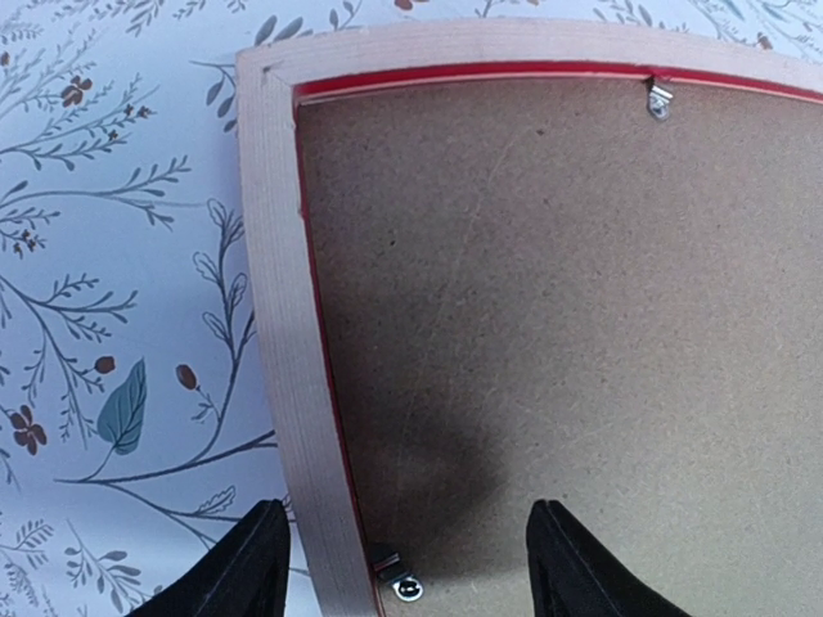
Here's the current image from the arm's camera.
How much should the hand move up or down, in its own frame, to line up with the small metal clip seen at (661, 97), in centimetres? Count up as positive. 9.8
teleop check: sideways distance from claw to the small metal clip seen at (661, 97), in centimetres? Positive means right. 8.6
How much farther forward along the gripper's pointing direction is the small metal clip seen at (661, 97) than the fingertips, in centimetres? 7.8
